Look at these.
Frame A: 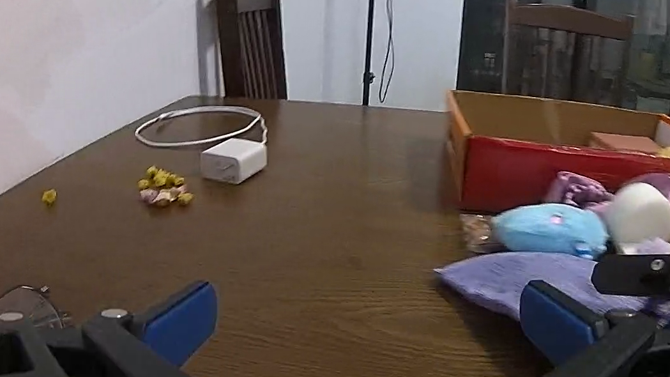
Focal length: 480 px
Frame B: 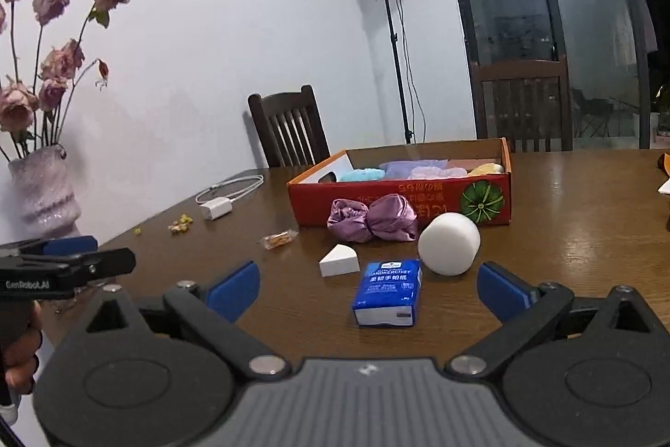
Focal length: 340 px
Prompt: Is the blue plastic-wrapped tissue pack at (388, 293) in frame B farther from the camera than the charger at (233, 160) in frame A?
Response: Nope.

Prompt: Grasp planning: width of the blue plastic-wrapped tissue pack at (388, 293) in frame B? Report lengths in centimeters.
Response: 5.6 cm.

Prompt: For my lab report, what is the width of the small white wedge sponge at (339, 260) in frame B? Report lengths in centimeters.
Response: 4.4 cm.

